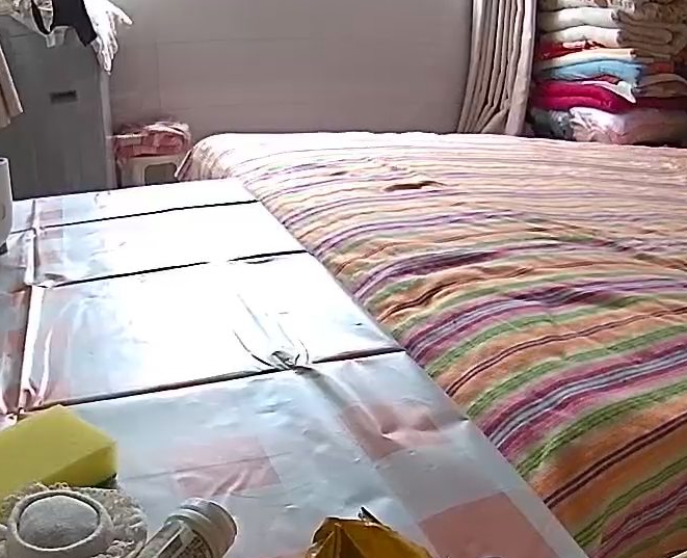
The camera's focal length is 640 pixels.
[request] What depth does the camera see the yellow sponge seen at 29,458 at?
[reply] 29.8 cm
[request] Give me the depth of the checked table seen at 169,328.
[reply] 52.2 cm
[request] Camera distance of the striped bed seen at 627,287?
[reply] 64.0 cm
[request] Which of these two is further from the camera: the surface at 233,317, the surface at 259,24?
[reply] the surface at 259,24
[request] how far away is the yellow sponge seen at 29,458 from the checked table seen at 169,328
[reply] 23.1 cm
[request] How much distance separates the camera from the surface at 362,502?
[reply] 33.0 cm
